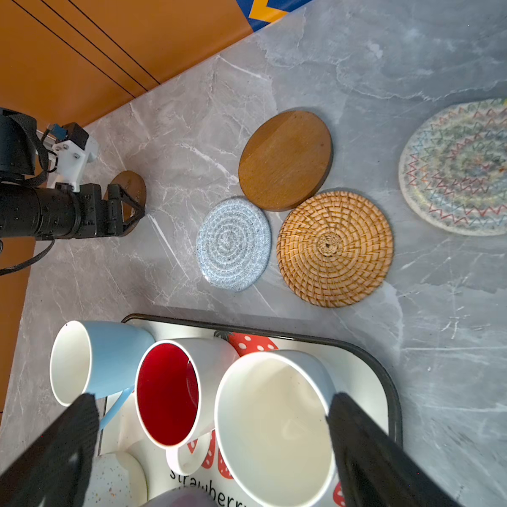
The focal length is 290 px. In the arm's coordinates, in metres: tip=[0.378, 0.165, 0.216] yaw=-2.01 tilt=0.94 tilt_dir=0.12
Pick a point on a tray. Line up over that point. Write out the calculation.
Tray: pixel (360, 375)
Going straight down, the gripper lands at: (311, 374)
Error right in the image ≈ 0.011 m
Error up in the image ≈ -0.009 m
Image right, in the arm's axes = (cos(yaw), sin(yaw)) = (cos(-2.01), sin(-2.01)) = (-0.425, -0.905)
Image up, in the arm's axes = (-sin(yaw), cos(yaw)) = (0.905, -0.425)
Move = error right × image right + error up × image up = 0.011 × (-0.425, -0.905) + (-0.009) × (0.905, -0.425) = (-0.013, -0.006) m
New position = tip + move = (0.378, 0.165) + (-0.013, -0.006) = (0.365, 0.159) m
Length of the move = √((-0.013)² + (-0.006)²) = 0.014 m
Lined up to begin with (within 0.02 m)? 0.014 < 0.02, so yes
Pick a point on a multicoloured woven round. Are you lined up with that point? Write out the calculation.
Multicoloured woven round: pixel (492, 166)
Going straight down, the gripper lands at: (311, 374)
Error right in the image ≈ 0.122 m
Error up in the image ≈ 0.137 m
Image right, in the arm's axes = (cos(yaw), sin(yaw)) = (cos(-2.01), sin(-2.01)) = (-0.425, -0.905)
Image up, in the arm's axes = (-sin(yaw), cos(yaw)) = (0.905, -0.425)
Move = error right × image right + error up × image up = 0.122 × (-0.425, -0.905) + 0.137 × (0.905, -0.425) = (0.072, -0.169) m
New position = tip + move = (0.378, 0.165) + (0.072, -0.169) = (0.450, -0.004) m
Length of the move = √(0.072² + (-0.169)²) = 0.184 m
Lined up (within 0.02 m)? 0.184 ≥ 0.02, so no
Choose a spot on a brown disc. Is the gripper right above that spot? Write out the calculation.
Brown disc: pixel (284, 166)
Going straight down, the gripper lands at: (311, 374)
Error right in the image ≈ -0.040 m
Error up in the image ≈ 0.191 m
Image right, in the arm's axes = (cos(yaw), sin(yaw)) = (cos(-2.01), sin(-2.01)) = (-0.425, -0.905)
Image up, in the arm's axes = (-sin(yaw), cos(yaw)) = (0.905, -0.425)
Move = error right × image right + error up × image up = -0.040 × (-0.425, -0.905) + 0.191 × (0.905, -0.425) = (0.190, -0.045) m
New position = tip + move = (0.378, 0.165) + (0.190, -0.045) = (0.568, 0.120) m
Length of the move = √(0.190² + (-0.045)²) = 0.195 m
Lined up (within 0.02 m)? 0.195 ≥ 0.02, so no
